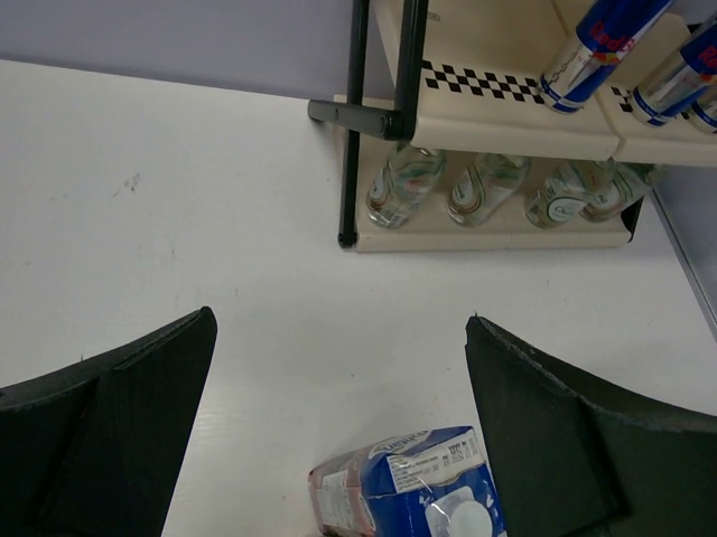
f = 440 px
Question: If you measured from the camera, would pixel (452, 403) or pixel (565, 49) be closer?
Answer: pixel (565, 49)

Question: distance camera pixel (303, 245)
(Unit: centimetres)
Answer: 55.4 centimeters

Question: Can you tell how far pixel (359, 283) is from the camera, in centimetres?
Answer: 55.4 centimeters

